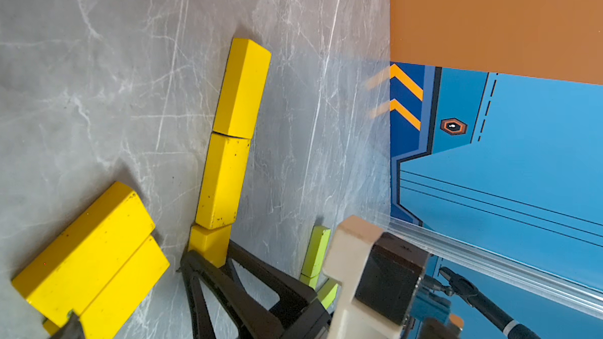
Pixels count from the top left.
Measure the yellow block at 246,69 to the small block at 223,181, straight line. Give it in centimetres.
about 7.1 centimetres
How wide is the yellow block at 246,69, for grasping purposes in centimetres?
about 2.9 centimetres
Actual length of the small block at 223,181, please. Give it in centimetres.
about 5.9 centimetres
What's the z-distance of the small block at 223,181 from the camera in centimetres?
about 23.0 centimetres
